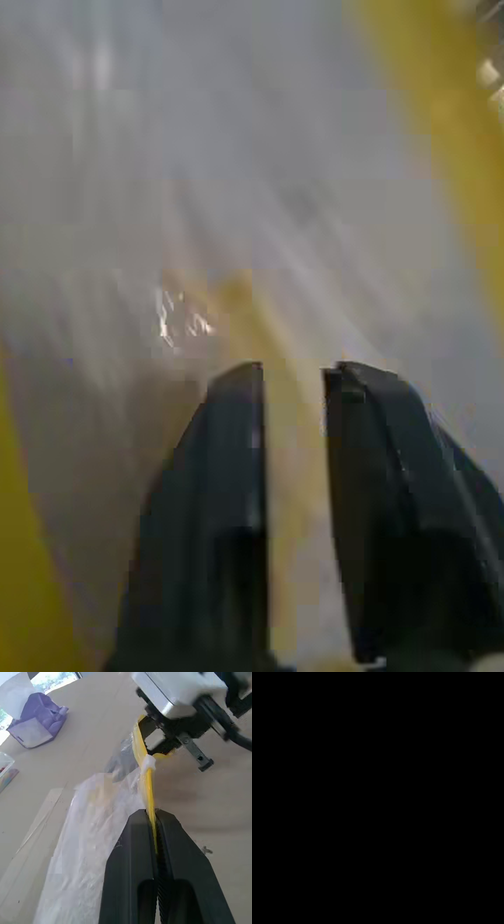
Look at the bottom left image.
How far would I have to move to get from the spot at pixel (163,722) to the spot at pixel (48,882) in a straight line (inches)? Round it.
approximately 7 in
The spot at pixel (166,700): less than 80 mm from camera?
no
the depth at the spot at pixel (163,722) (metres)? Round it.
approximately 0.16 m
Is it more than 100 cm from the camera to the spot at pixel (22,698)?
no
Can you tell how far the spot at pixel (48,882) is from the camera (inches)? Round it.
approximately 8 in
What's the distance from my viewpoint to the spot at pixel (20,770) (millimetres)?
approximately 441 mm
